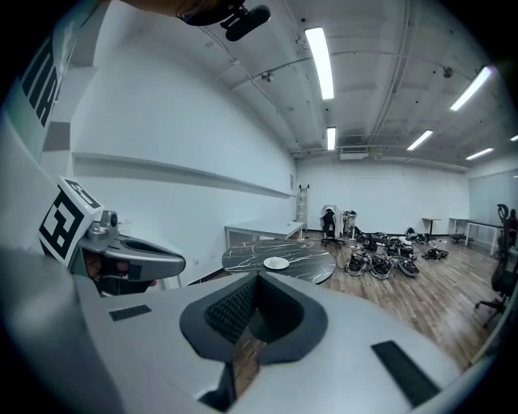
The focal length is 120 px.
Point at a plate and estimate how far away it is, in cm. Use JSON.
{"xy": [277, 263], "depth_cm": 71.7}
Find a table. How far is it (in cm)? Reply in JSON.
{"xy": [304, 261], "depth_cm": 73.5}
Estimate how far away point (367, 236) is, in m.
3.00
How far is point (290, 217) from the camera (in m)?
4.68
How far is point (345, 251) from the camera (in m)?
2.47
